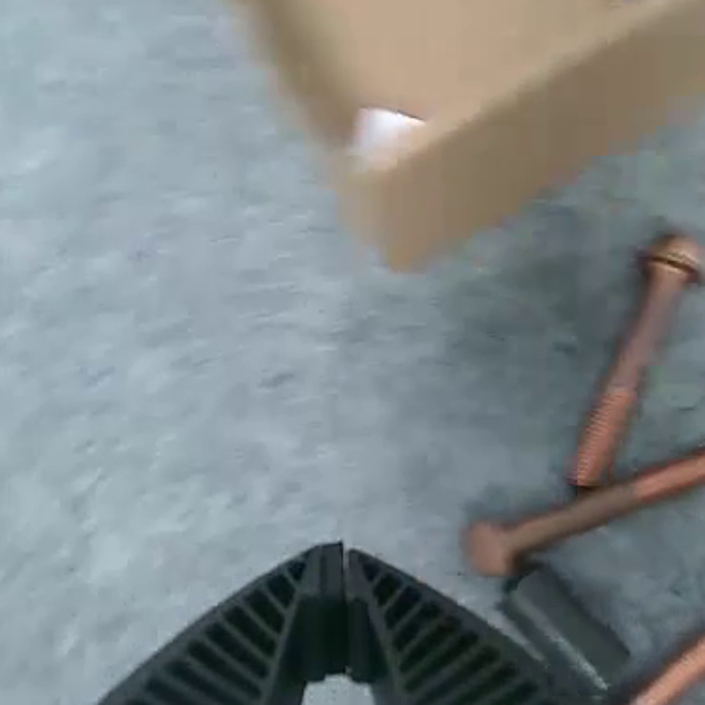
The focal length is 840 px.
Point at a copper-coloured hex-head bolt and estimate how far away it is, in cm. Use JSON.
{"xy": [674, 267], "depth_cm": 23.6}
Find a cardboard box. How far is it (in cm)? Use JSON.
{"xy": [533, 74], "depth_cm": 19.6}
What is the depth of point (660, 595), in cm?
23.3
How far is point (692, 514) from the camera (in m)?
0.236
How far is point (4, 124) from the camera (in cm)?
29.1
